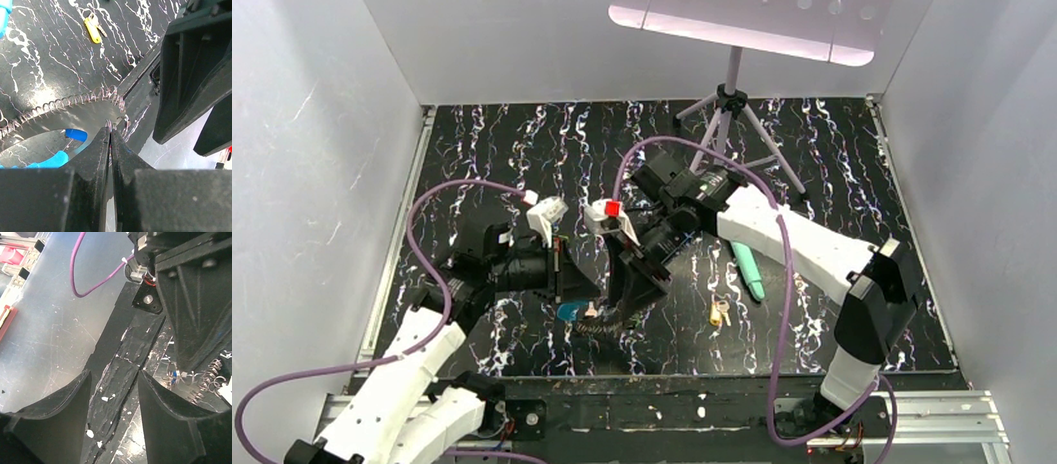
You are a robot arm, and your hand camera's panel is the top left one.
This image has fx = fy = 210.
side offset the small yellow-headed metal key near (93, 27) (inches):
1.4 left
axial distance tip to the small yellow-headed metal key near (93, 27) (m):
0.277
